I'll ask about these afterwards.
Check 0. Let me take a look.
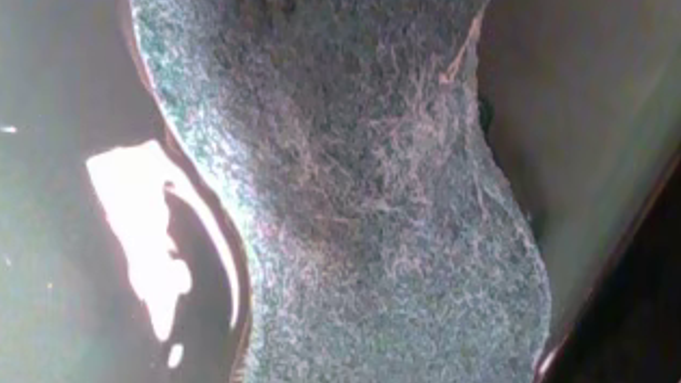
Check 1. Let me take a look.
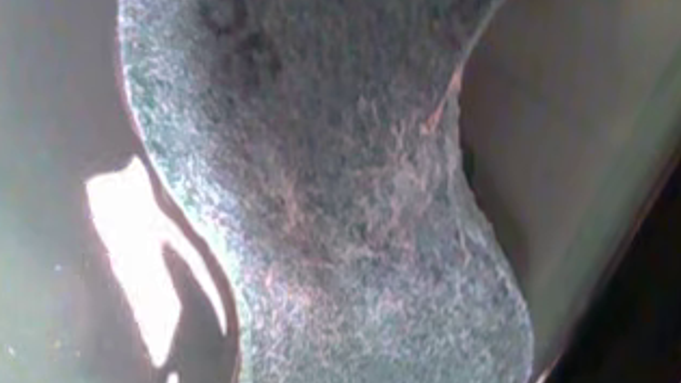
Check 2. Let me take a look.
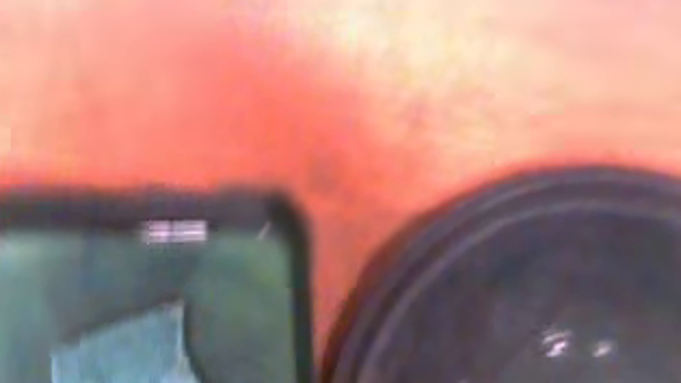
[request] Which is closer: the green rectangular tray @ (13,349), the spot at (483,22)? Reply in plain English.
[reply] Looking at the green rectangular tray @ (13,349) and the spot at (483,22), what sits nearer the lens is the green rectangular tray @ (13,349).
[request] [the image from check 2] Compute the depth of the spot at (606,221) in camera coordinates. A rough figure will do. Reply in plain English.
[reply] The distance from the camera to the spot at (606,221) is 0.42 m.
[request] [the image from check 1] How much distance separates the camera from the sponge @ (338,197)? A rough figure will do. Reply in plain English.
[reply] The image puts the sponge @ (338,197) at a depth of 0.13 m.
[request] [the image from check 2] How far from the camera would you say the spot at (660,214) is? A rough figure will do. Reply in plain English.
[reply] The spot at (660,214) appears at a camera distance of 0.43 m.
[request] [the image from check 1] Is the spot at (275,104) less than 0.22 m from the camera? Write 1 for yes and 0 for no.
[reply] 1
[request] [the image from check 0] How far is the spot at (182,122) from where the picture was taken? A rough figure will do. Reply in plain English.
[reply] The depth at the spot at (182,122) is 0.13 m.
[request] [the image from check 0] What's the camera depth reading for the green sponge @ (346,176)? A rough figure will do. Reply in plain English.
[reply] The camera sees the green sponge @ (346,176) at a depth of 0.13 m.
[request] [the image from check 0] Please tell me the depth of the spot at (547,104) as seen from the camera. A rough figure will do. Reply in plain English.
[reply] In camera coordinates, the spot at (547,104) has a depth of 0.16 m.
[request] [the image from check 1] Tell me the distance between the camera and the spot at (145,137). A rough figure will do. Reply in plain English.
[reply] The spot at (145,137) lies at roughly 0.13 m from the camera.
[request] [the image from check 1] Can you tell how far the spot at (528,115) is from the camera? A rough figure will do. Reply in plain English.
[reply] The camera's distance to the spot at (528,115) comes out to 0.16 m.
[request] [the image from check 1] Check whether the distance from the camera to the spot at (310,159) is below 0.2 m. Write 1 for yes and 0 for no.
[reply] 1
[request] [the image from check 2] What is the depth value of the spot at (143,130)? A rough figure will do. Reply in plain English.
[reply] The range from the camera to the spot at (143,130) is 0.42 m.
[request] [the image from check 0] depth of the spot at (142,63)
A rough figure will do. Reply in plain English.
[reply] The spot at (142,63) sits 0.12 m from the camera.
